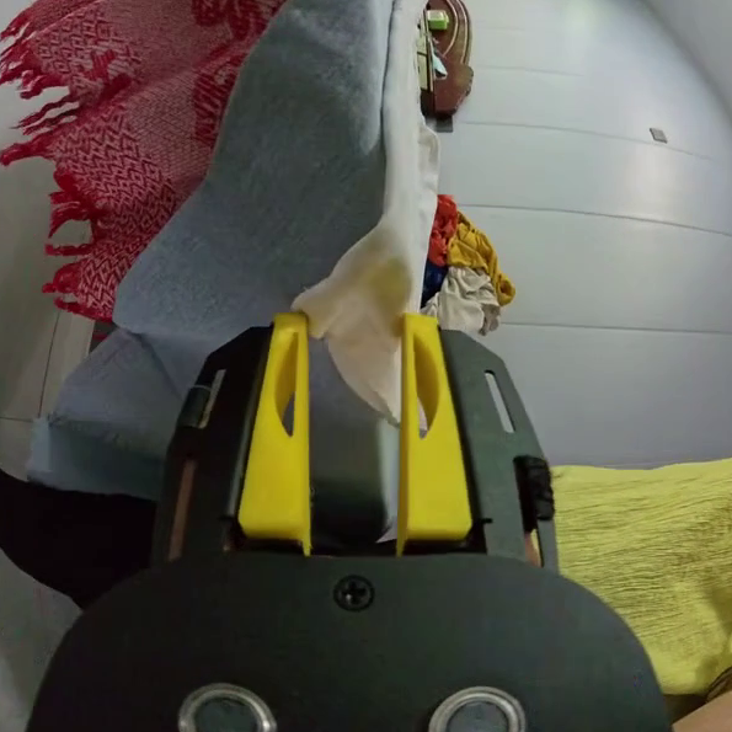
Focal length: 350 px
1. In terms of distance to the camera, which is greater: the spot at pixel (652,277) or the spot at pixel (487,80)?
the spot at pixel (487,80)
2. Give me the depth of the spot at pixel (528,203). I need it in meters.
around 1.82 m
3. What's the distance to the spot at pixel (597,55) from the camera position in meters?
around 1.64 m
4. Say the depth of the spot at pixel (514,46). I need it in meters.
around 1.83 m
5. What depth would a depth sensor at the camera report for the spot at pixel (485,116) in meters?
around 1.89 m
6. Depth estimate for the spot at pixel (613,266), please. I need it in meters.
around 1.66 m
